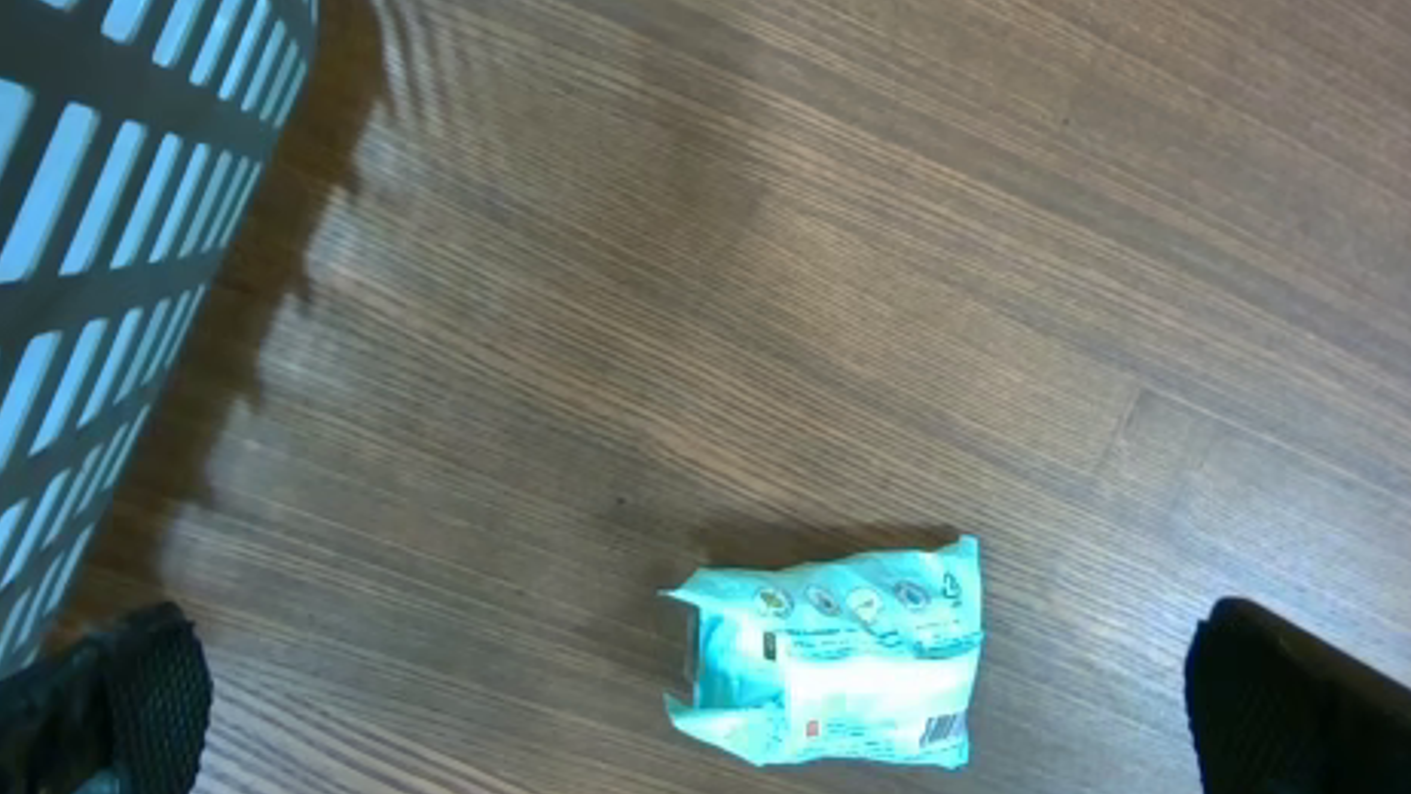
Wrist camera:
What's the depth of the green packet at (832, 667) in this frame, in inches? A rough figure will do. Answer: 12
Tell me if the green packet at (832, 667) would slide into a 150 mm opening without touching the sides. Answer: Yep
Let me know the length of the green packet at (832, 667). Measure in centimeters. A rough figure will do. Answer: 10
